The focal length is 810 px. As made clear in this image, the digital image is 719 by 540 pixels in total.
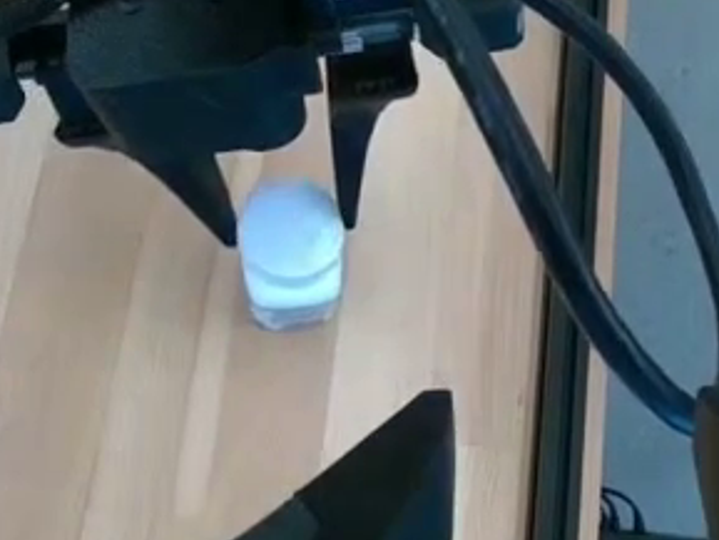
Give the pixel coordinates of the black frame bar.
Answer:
(570, 227)

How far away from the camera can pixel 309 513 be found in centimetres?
7.3

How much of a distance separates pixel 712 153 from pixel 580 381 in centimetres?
112.0

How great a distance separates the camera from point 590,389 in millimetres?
382

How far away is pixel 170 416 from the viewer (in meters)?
0.373

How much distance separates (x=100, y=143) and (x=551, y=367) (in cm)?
22.7

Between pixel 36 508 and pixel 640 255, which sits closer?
pixel 36 508

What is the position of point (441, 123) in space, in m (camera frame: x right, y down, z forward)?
(0.044, -0.076, 0.421)

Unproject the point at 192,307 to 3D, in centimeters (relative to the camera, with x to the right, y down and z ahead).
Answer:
(-7.3, 1.7, 38.6)

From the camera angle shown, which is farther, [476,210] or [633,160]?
[633,160]

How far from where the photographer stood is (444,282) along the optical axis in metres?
0.401

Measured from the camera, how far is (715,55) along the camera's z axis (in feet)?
4.546

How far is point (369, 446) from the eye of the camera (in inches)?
3.45

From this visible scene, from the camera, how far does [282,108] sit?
22.1cm

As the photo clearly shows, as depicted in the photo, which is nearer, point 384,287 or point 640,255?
point 384,287

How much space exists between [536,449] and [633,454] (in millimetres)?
908

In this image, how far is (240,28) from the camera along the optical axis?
0.681ft

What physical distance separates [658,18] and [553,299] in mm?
1190
